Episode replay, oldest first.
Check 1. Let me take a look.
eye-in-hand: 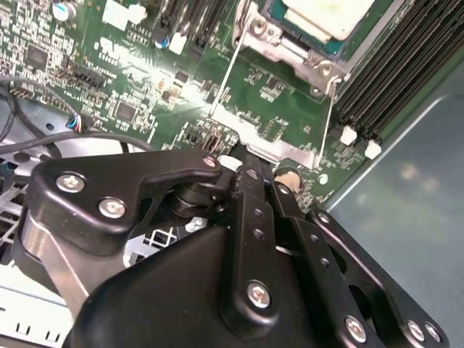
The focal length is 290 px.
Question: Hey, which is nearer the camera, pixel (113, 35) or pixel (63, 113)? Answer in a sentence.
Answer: Of pixel (113, 35) and pixel (63, 113), the camera is closer to pixel (113, 35).

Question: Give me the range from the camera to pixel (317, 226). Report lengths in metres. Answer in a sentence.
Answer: The distance between the lens and pixel (317, 226) is 0.113 metres.

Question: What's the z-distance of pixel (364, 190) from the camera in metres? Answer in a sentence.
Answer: The depth at pixel (364, 190) is 0.198 metres.

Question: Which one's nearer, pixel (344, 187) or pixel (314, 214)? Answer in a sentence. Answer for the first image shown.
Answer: Between pixel (314, 214) and pixel (344, 187), the nearer to the camera turns out to be pixel (314, 214).

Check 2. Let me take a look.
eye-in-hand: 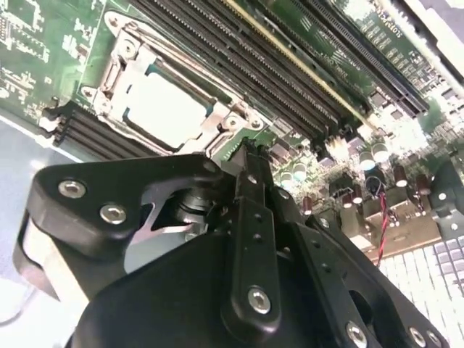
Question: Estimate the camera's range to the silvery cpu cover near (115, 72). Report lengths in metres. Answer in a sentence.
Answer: The z-distance from the camera to the silvery cpu cover near (115, 72) is 0.162 metres.

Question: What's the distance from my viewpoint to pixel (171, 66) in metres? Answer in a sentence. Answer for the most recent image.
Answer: Measured from the camera, pixel (171, 66) is 0.155 metres away.

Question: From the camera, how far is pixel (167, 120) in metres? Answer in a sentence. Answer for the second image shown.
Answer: From where the picture was taken, pixel (167, 120) is about 0.177 metres away.

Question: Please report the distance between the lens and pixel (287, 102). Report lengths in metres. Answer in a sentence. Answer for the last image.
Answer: The photo places pixel (287, 102) at a depth of 0.157 metres.

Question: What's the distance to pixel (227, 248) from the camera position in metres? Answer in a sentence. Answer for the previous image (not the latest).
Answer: From the lens, pixel (227, 248) is about 0.078 metres away.

